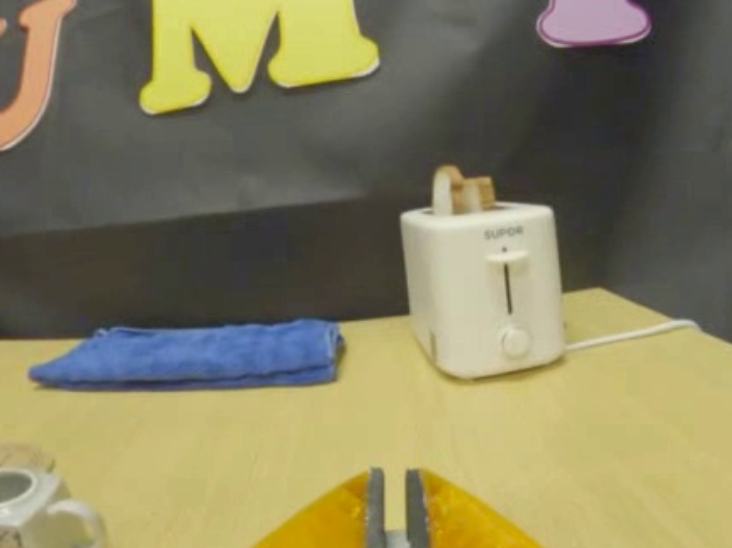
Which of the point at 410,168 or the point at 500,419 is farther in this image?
the point at 410,168

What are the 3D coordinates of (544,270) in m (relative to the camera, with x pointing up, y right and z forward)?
(0.002, 0.160, 0.471)

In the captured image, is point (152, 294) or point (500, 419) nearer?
point (500, 419)

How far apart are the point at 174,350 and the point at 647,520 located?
519mm

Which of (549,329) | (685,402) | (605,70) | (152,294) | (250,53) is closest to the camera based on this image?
(685,402)

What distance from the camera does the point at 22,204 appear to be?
0.761 meters

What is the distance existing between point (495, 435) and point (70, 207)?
714mm

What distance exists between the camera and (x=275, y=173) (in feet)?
2.345

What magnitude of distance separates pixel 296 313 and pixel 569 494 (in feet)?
1.733

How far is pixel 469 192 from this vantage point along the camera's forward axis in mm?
556

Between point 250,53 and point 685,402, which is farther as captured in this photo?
point 250,53

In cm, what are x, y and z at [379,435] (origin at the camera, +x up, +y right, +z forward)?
(-14.4, 0.9, 41.0)

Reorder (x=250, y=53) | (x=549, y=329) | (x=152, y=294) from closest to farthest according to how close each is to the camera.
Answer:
(x=549, y=329) < (x=250, y=53) < (x=152, y=294)

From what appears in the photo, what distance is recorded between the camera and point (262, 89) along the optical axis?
0.703 meters

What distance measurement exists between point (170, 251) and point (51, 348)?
0.846 feet

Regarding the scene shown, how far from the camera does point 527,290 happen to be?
47.1 cm

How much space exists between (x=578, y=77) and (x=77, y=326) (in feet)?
2.788

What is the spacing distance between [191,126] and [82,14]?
344 mm

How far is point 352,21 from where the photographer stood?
0.665m

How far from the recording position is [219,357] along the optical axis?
56.4cm

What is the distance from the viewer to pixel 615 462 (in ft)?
1.019

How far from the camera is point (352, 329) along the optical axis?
71.7cm

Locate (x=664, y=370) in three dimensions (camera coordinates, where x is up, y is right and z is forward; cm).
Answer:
(-10.6, 27.1, 43.8)
